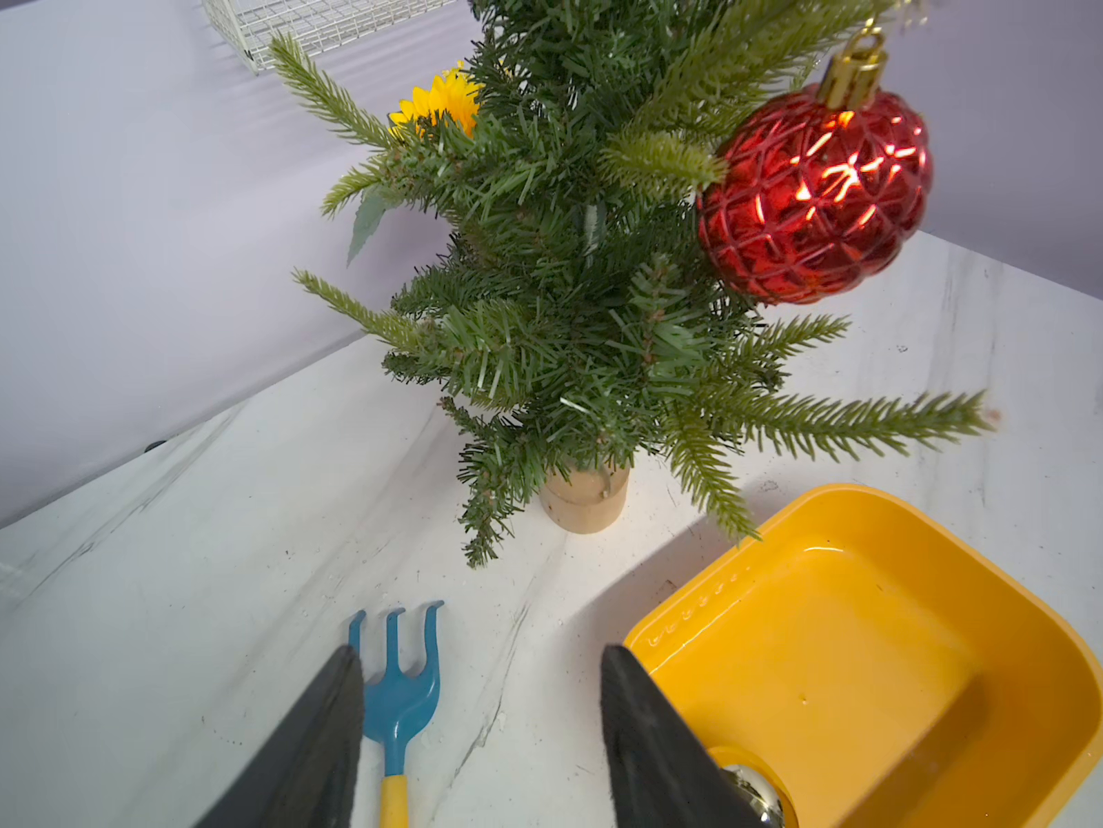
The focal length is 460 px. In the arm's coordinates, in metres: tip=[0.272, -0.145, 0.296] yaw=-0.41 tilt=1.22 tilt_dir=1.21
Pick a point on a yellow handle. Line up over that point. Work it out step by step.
Yellow handle: at (395, 783)
Going straight down, the gripper lands at: (556, 803)
Gap right in the image ≈ -0.102 m
Gap up in the image ≈ 0.010 m
Image right, in the arm's axes = (cos(yaw), sin(yaw)) = (cos(-0.41), sin(-0.41)) = (0.917, -0.399)
Image up, in the arm's axes = (-sin(yaw), cos(yaw)) = (0.399, 0.917)
Move = gap right × image right + gap up × image up = -0.102 × (0.917, -0.399) + 0.010 × (0.399, 0.917) = (-0.090, 0.050) m
Target = tip + move = (0.272, -0.145) + (-0.090, 0.050) = (0.182, -0.095) m
Length of the move = √((-0.090)² + 0.050²) = 0.103 m
Lined up to begin with (within 0.02 m)? 0.103 ≥ 0.02, so no
